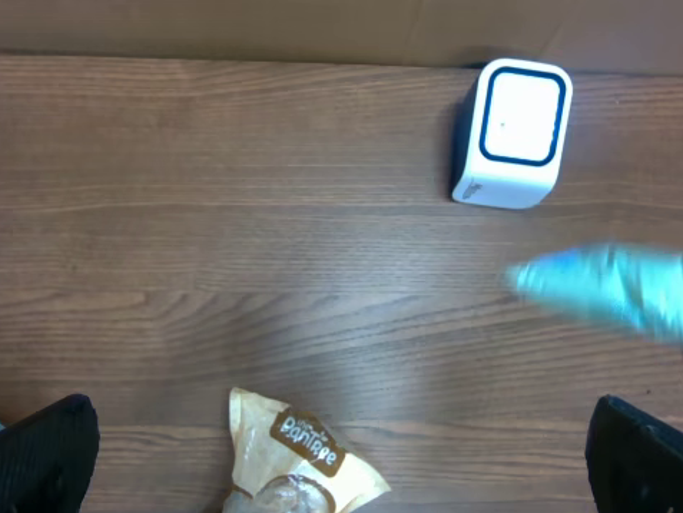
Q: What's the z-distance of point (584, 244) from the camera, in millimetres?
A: 489 mm.
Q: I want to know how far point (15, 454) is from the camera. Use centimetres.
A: 7.3 cm.
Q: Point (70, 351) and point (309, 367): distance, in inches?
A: 8.9 in.
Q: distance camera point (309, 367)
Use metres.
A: 0.446 m.
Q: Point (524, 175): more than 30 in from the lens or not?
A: No.
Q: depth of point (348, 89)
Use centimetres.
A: 50.7 cm.
